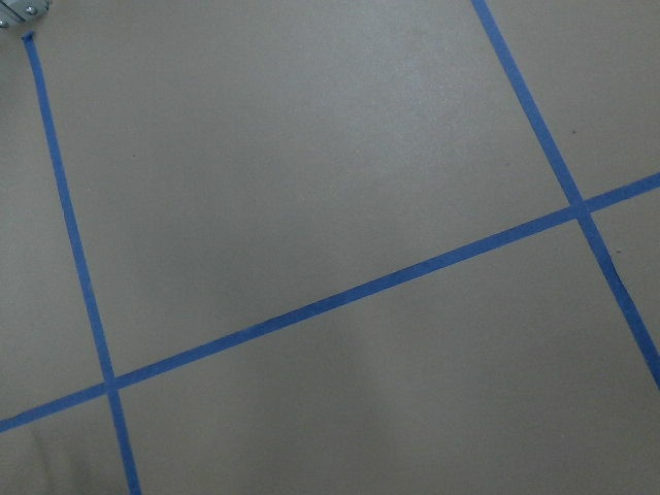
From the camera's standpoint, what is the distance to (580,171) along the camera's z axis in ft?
1.172

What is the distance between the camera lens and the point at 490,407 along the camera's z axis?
1.114ft

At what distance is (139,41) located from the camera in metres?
0.450

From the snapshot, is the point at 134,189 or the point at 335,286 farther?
the point at 134,189

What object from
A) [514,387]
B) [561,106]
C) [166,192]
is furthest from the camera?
[166,192]

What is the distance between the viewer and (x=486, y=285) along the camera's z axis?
0.355 metres

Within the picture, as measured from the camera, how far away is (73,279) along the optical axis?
418mm

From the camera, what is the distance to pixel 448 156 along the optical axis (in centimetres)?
37.7

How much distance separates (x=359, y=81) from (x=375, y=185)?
0.092 m

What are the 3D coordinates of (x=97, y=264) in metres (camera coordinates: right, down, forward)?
(-0.204, 0.016, 0.417)

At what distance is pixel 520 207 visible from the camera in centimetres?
36.1

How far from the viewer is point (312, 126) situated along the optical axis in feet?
1.322

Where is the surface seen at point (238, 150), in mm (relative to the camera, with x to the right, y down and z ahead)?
(-79, -83, 412)

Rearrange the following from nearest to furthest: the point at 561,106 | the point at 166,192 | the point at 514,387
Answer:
the point at 514,387
the point at 561,106
the point at 166,192

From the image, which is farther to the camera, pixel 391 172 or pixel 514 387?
pixel 391 172

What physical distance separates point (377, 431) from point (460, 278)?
12.9 centimetres

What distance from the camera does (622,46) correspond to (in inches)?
14.47

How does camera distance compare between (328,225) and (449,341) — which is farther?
(328,225)

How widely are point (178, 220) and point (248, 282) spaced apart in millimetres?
84

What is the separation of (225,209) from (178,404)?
0.163 metres

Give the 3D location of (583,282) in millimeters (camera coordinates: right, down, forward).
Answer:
(183, 26, 343)

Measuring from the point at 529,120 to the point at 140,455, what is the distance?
0.406m

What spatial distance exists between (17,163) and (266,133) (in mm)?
247
